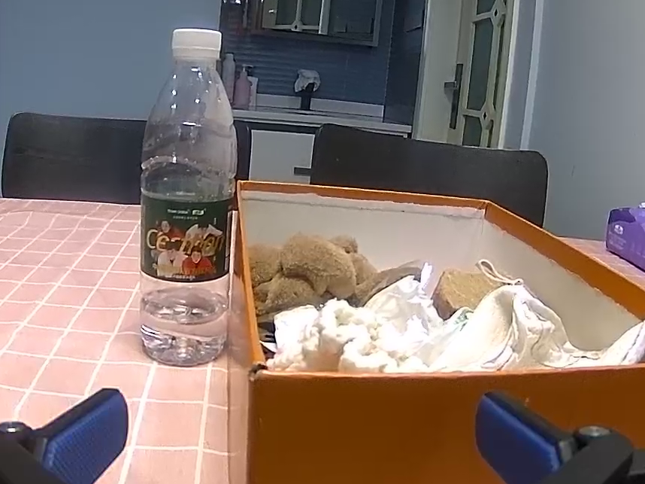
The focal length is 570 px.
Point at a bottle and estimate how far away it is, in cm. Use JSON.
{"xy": [189, 148], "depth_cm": 33.3}
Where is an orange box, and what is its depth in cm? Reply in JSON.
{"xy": [335, 455], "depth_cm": 16.1}
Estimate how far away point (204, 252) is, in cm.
35.5
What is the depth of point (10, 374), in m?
0.336
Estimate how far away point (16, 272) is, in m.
0.513
